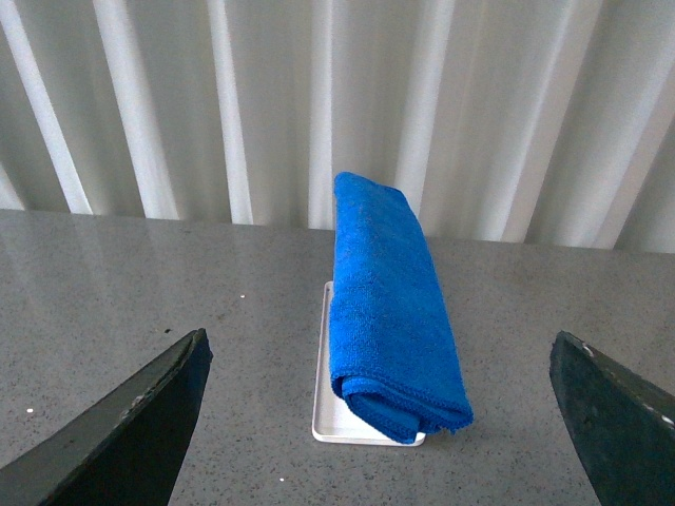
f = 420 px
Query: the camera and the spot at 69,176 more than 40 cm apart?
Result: yep
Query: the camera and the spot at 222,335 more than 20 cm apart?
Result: yep
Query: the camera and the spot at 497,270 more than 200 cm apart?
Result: nope
